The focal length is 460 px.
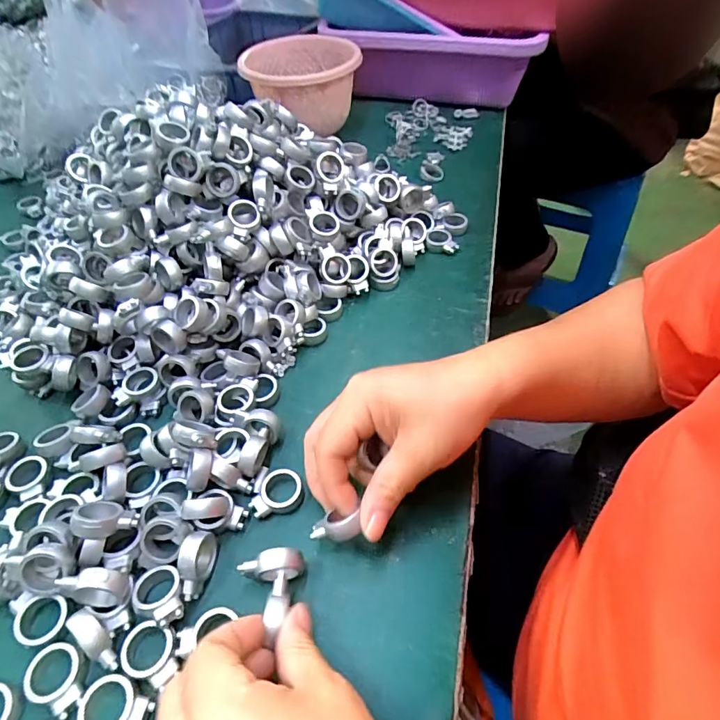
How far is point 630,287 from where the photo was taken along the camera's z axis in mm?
334

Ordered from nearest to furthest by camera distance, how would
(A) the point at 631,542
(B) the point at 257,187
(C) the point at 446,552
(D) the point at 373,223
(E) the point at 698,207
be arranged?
(A) the point at 631,542 < (C) the point at 446,552 < (B) the point at 257,187 < (D) the point at 373,223 < (E) the point at 698,207

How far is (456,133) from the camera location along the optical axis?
584 millimetres

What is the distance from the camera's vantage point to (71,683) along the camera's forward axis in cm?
22.9

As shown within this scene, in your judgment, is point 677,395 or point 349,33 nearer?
point 677,395

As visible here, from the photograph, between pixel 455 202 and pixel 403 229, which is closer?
pixel 403 229

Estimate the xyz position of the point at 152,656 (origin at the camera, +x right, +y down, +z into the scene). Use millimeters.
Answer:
(-106, 152, 237)

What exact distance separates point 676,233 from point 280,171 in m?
1.722

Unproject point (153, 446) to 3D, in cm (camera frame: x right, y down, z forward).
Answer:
(-13.2, 5.6, 29.7)

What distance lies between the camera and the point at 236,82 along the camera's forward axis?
2.087 ft

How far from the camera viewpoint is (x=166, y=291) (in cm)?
37.1

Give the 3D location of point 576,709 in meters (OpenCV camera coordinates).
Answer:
(0.116, 0.188, 0.250)

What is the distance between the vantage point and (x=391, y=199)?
1.433 ft

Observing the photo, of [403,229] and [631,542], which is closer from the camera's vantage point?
[631,542]

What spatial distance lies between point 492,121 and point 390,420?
20.85 inches

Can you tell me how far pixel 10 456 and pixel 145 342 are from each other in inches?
4.45

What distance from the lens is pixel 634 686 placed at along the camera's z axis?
0.197 metres

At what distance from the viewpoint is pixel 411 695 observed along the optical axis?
8.89 inches

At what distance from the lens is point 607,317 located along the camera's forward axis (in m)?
0.310

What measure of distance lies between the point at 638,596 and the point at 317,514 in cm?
16.8

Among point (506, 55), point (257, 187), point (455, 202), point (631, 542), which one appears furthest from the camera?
point (506, 55)

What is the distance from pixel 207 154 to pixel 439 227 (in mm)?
224

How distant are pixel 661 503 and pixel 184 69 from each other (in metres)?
0.678
